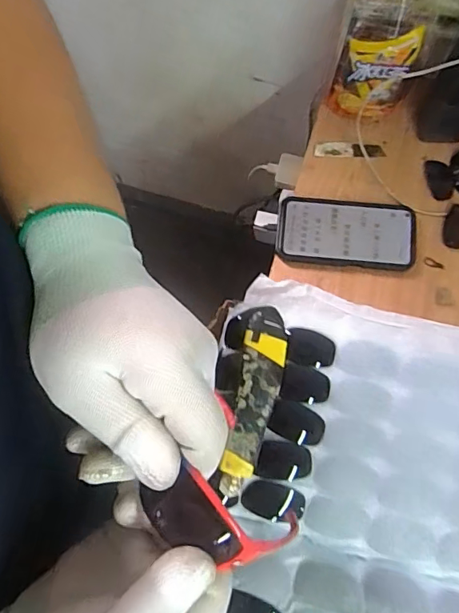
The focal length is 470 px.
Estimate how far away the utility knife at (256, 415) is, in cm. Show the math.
Edge pixels: (272, 308), (236, 497)
Actual span across the line of sight ≈ 17.0 cm
Apparent span = √((272 − 236)² + (497 − 308)²) = 192 px
Depth = focal length × actual span / apparent span = 470 × 17.0 / 192 = 41.6 cm
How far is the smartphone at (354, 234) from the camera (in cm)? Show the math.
Edge pixels: (277, 228), (415, 240)
Actual span across the line of sight ≈ 17.0 cm
Apparent span = √((415 − 277)² + (240 − 228)²) = 139 px
Depth = focal length × actual span / apparent span = 470 × 17.0 / 139 = 57.5 cm
